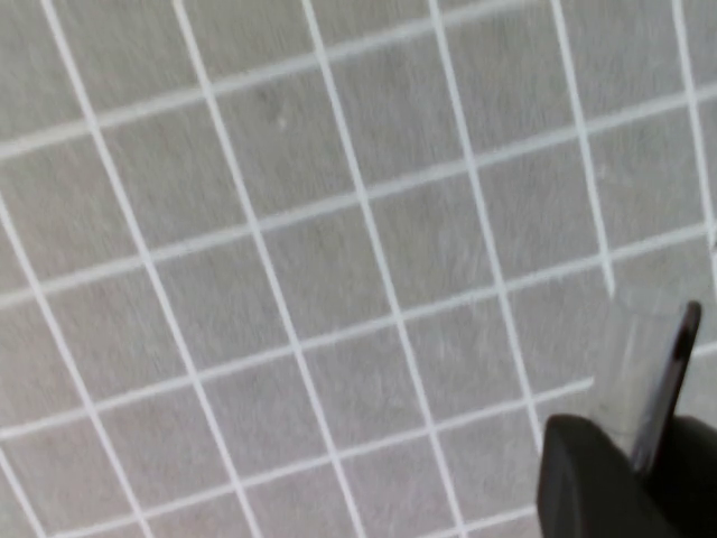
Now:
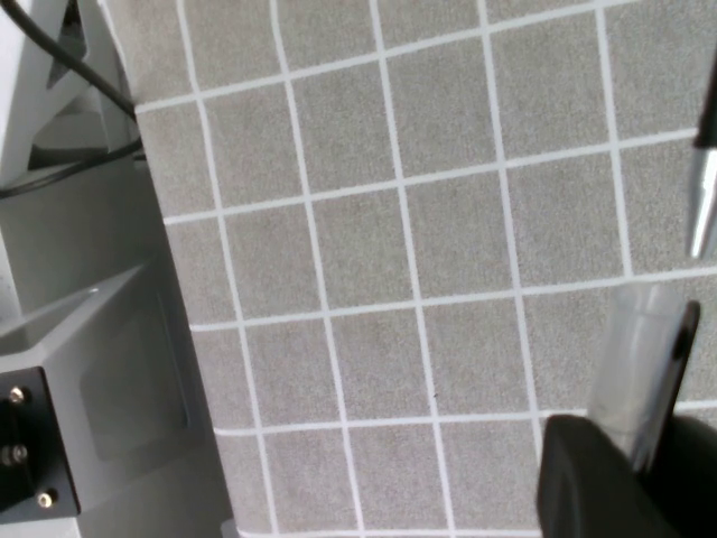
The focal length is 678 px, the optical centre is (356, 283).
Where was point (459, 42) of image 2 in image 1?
out of view
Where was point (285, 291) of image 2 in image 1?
out of view
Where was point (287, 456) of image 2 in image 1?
out of view
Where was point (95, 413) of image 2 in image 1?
out of view
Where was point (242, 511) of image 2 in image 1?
out of view
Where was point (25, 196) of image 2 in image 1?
out of view
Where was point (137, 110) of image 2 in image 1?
out of view
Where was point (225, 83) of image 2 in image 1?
out of view
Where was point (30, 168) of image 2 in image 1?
out of view
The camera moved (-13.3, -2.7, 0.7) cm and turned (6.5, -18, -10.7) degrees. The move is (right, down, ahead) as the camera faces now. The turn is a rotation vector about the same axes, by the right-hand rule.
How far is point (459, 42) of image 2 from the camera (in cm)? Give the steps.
In image 1: out of view, so can't triangulate
Depth ≈ 23.6 cm
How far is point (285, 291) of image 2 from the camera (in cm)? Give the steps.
In image 1: out of view, so can't triangulate
Depth ≈ 27.1 cm
